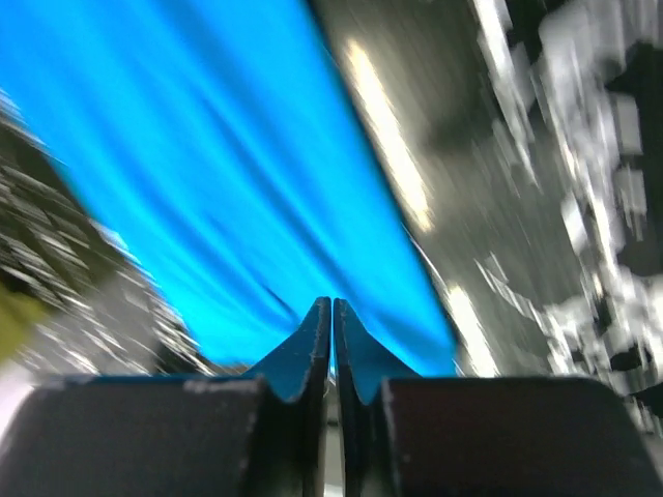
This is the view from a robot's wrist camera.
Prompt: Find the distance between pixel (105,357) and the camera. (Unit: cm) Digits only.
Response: 49.0

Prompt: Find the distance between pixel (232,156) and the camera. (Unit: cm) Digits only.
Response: 20.2

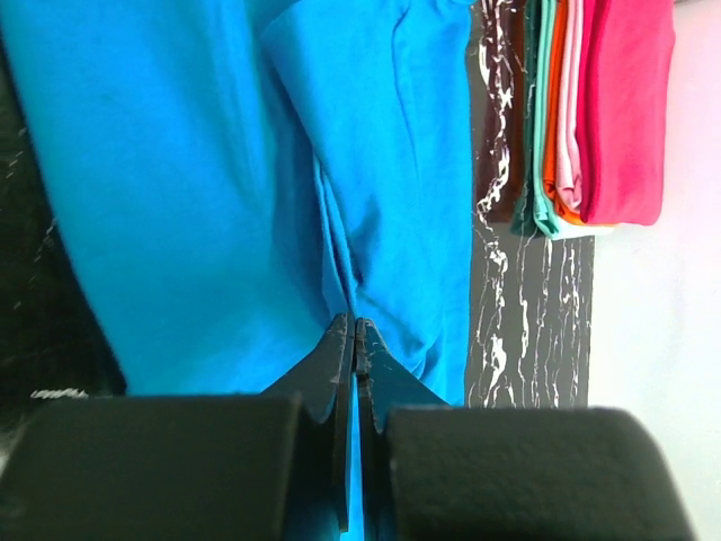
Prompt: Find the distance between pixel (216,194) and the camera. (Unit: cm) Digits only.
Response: 15.4

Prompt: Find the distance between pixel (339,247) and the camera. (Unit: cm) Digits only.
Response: 17.8

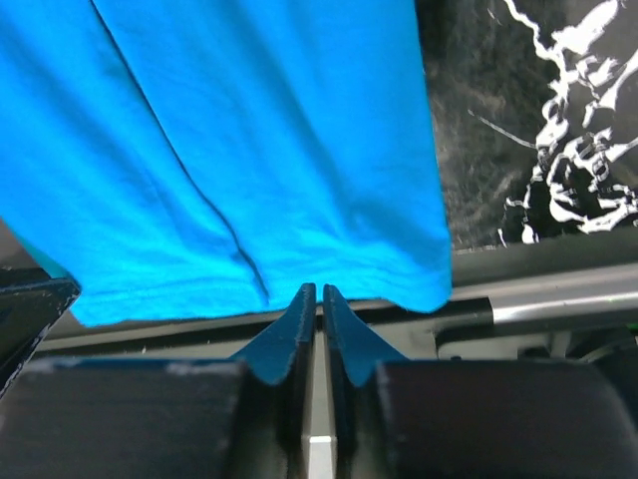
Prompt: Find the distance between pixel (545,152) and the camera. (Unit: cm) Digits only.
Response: 15.7

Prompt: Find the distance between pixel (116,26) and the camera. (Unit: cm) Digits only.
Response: 14.0

